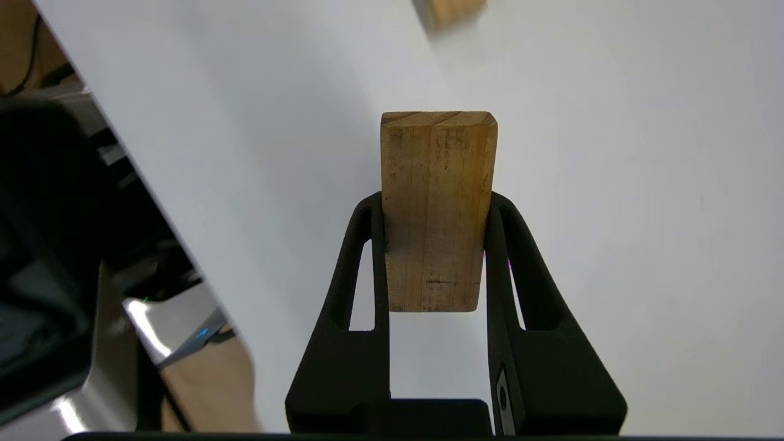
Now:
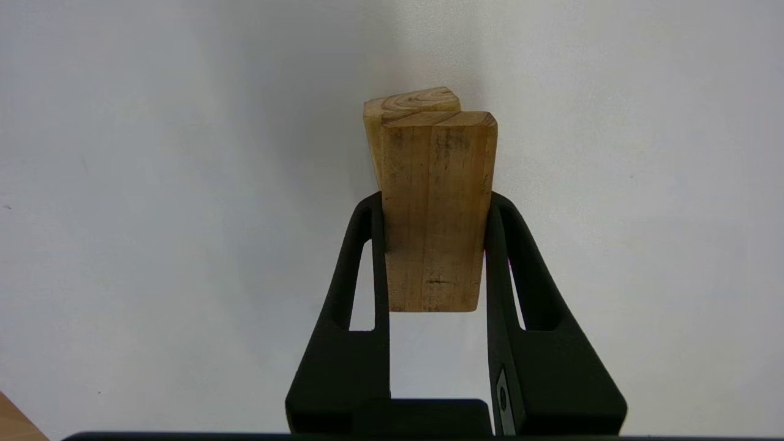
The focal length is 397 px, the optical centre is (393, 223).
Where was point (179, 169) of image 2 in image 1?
[286, 45]
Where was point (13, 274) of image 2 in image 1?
[184, 149]
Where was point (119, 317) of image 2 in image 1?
[252, 176]
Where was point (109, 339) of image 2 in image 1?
[246, 197]
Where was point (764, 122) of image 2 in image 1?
out of view
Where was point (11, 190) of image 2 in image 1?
[185, 83]
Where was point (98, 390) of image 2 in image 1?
[239, 249]
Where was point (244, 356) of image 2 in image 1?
[346, 198]
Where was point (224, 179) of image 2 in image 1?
[316, 46]
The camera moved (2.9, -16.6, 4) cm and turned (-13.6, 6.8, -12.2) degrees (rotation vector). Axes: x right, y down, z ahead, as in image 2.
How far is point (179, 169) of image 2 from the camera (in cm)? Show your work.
Match in image 1: (286, 45)
Lens distortion: small
With the camera's turn undone = (286, 45) rotated by (13.6, -6.8, 12.2) degrees = (272, -124)
Parallax in y = -124 - 169 = -293 px
Pixels from centre = -124 - 223 = -347 px
Depth = (focal length · move down - pixels from centre · move ahead) / parallax = (397 · (-16.6) - (-347) · 4) / (-293) = (-6590.2 - (-1388)) / (-293) = -5202.2 / (-293) = 17.8 cm
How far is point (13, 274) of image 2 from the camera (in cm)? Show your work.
Match in image 1: (184, 149)
Lens distortion: small
With the camera's turn undone = (184, 149) rotated by (13.6, -6.8, 12.2) degrees = (131, -22)
Parallax in y = -22 - 274 = -296 px
Pixels from centre = -22 - 223 = -245 px
Depth = (focal length · move down - pixels from centre · move ahead) / parallax = (397 · (-16.6) - (-245) · 4) / (-296) = (-6590.2 - (-980)) / (-296) = -5610.2 / (-296) = 19.0 cm
